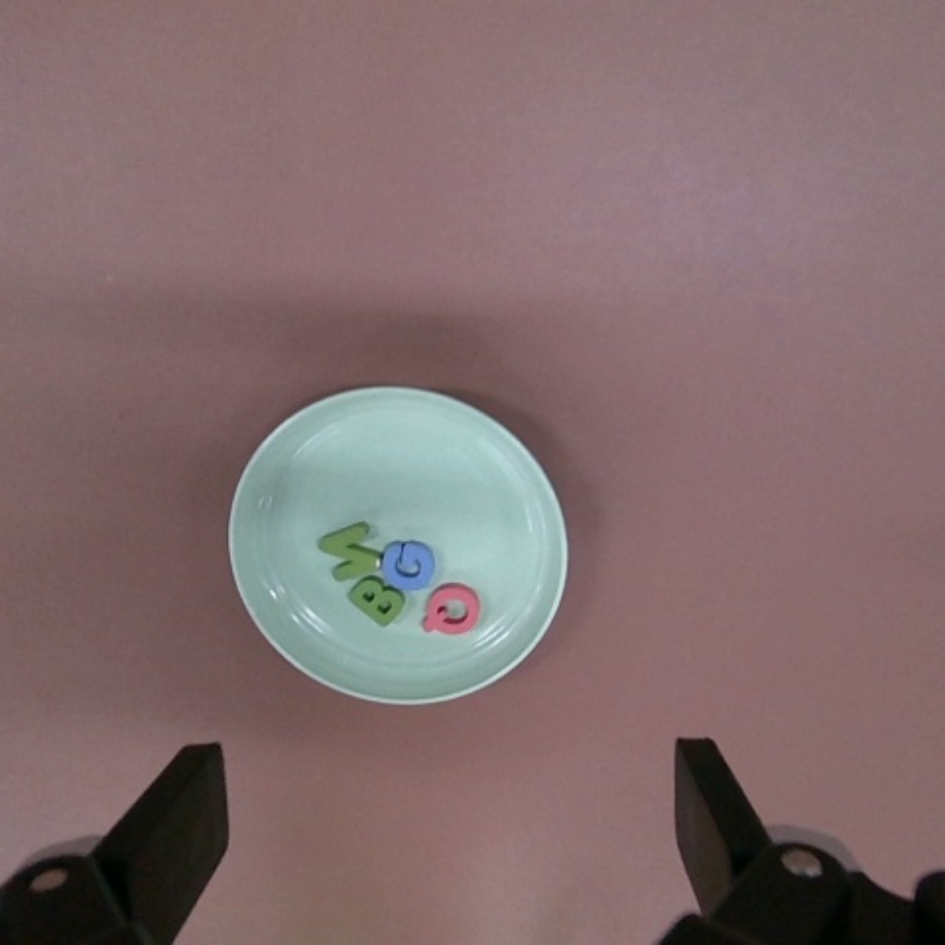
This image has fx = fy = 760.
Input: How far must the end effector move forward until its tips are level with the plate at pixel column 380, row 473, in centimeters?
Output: 29.6 centimeters
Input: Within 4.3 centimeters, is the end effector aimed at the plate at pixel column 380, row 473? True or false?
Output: false
